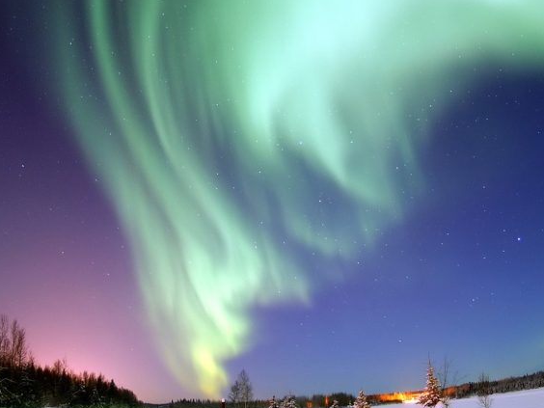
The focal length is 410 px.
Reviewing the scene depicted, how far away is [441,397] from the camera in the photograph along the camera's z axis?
2889 centimetres

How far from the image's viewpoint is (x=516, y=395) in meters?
68.9

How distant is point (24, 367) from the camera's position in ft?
228

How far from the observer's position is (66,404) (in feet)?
276
